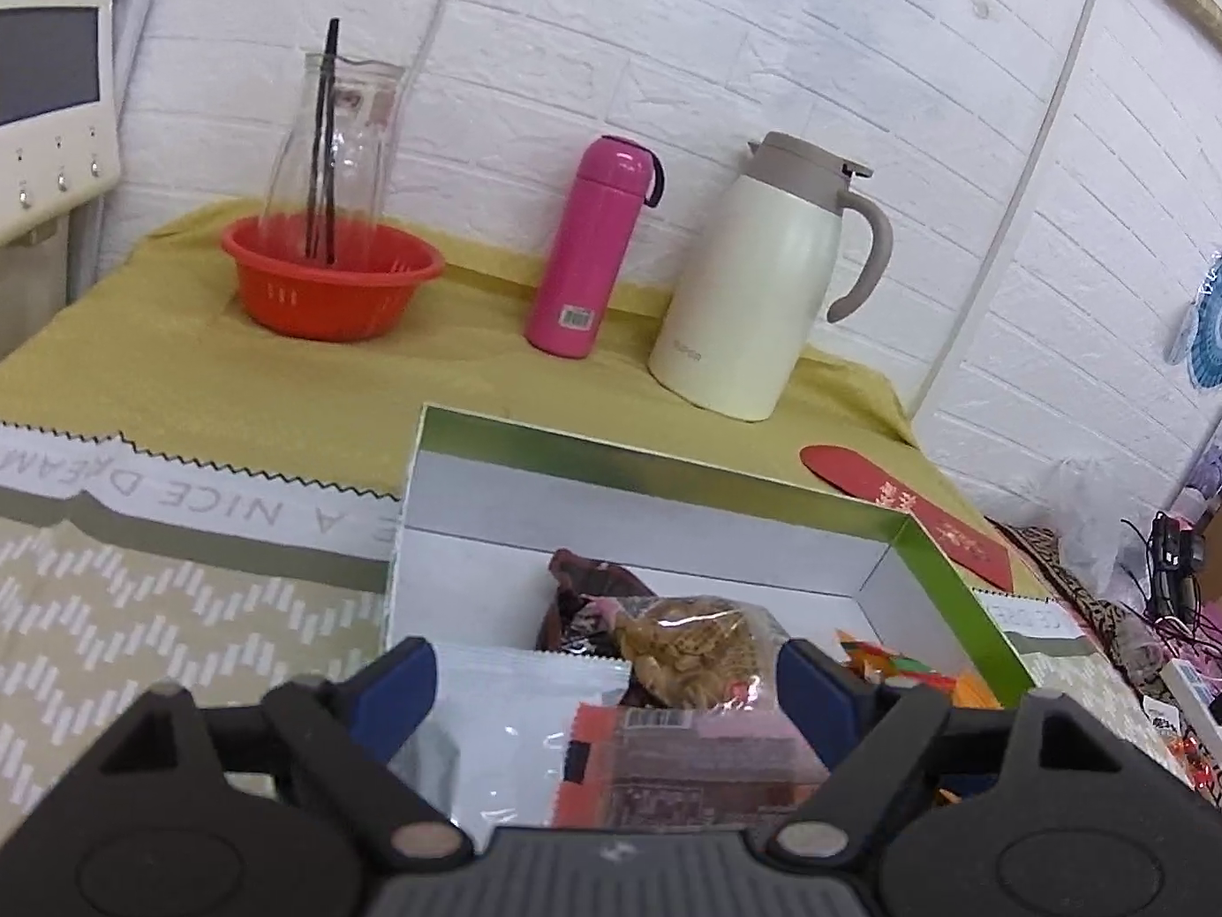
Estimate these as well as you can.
Input: Ranking the objects by how close they appear to the image's bottom edge, closest first, does the white packet located at <513, 723> rank above the white thermos jug?
Output: Yes
Input: If the hand sits mid-frame, which side of it, right or left, has more room to spare because of the orange basket located at <334, 280>?
Output: Right
Input: If a cloth is pulled across the picture starting from the left edge, which gets covered first: the white thermos jug or the white packet located at <513, 723>?
Output: The white packet
Input: If I tell you to grab whichever is farther right in the image, which do you take, the white packet located at <513, 723> or the white thermos jug?
Output: The white thermos jug
